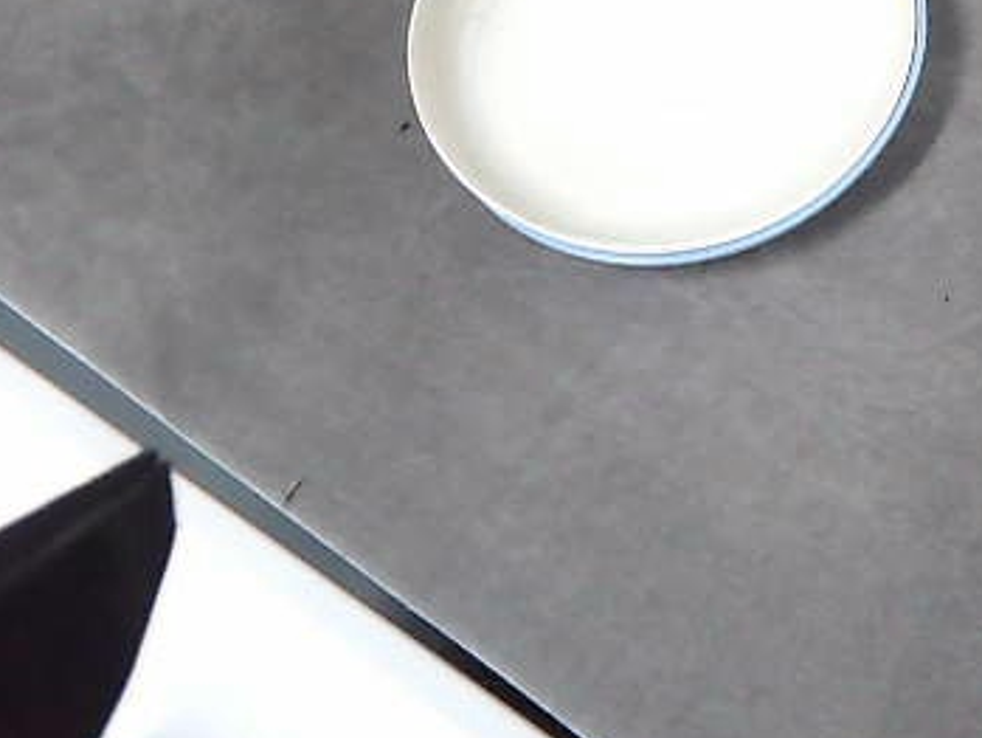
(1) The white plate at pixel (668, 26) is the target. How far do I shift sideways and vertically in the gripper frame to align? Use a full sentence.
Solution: The sideways and vertical offset from the gripper's axis to the white plate at pixel (668, 26) is 12 millimeters right and 56 millimeters down.
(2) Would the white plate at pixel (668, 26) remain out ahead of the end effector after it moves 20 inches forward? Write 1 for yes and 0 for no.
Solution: 0
